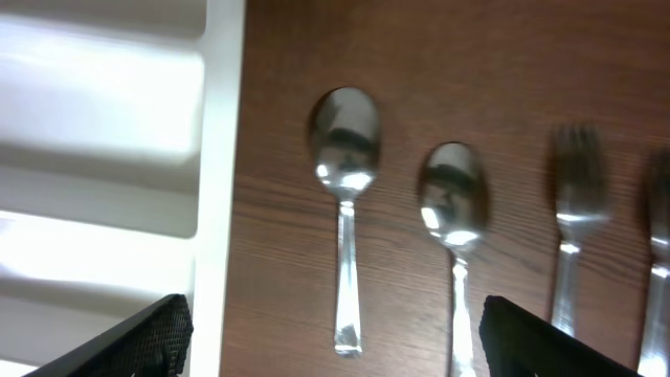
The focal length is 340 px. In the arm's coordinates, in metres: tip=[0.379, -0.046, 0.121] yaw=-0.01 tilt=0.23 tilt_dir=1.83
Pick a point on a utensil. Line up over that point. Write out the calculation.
Utensil: pixel (582, 208)
Spot straight below the gripper: (345, 200)
Gap right in the image ≈ 0.149 m
Gap up in the image ≈ -0.002 m
Image right, in the arm's axes = (cos(yaw), sin(yaw)) = (cos(-0.01), sin(-0.01)) = (1.000, -0.010)
Image up, in the arm's axes = (-sin(yaw), cos(yaw)) = (0.010, 1.000)
Move = gap right · image right + gap up · image up = 0.149 · (1.000, -0.010) + (-0.002) · (0.010, 1.000) = (0.149, -0.003) m
New position = tip + move = (0.379, -0.046) + (0.149, -0.003) = (0.528, -0.049) m
Length of the move = √(0.149² + (-0.003)²) = 0.149 m
Lined up before moving (within 0.02 m)? 0.149 ≥ 0.02, so no
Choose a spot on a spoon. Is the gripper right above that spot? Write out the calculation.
Spoon: pixel (345, 132)
Spot straight below the gripper: (345, 200)
Gap right in the image ≈ 0.001 m
Gap up in the image ≈ 0.044 m
Image right, in the arm's axes = (cos(yaw), sin(yaw)) = (cos(-0.01), sin(-0.01)) = (1.000, -0.010)
Image up, in the arm's axes = (-sin(yaw), cos(yaw)) = (0.010, 1.000)
Move = gap right · image right + gap up · image up = 0.001 · (1.000, -0.010) + 0.044 · (0.010, 1.000) = (0.001, 0.044) m
New position = tip + move = (0.379, -0.046) + (0.001, 0.044) = (0.380, -0.002) m
Length of the move = √(0.001² + 0.044²) = 0.044 m
Lined up (within 0.02 m)? 0.044 ≥ 0.02, so no
